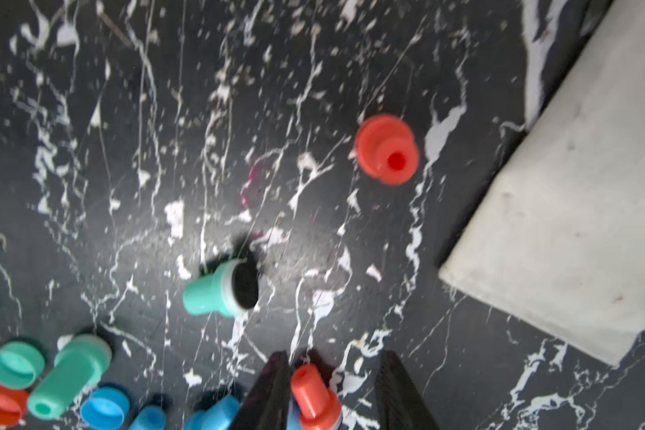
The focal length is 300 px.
the red stamp @ 314,398 fingertip range: 10.3 cm
forward distance from the jaw tips along the gripper's axis to the white cloth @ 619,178: 7.8 cm
Up/down to aim the fingers at the blue cap (camera frame): Down
lateral correction for the teal stamp @ 220,288: Left
lateral correction for the white cloth: Right
the blue cap offset from gripper (L/R): 15.2 cm left
TCP approach distance the teal stamp @ 220,288: 4.8 cm
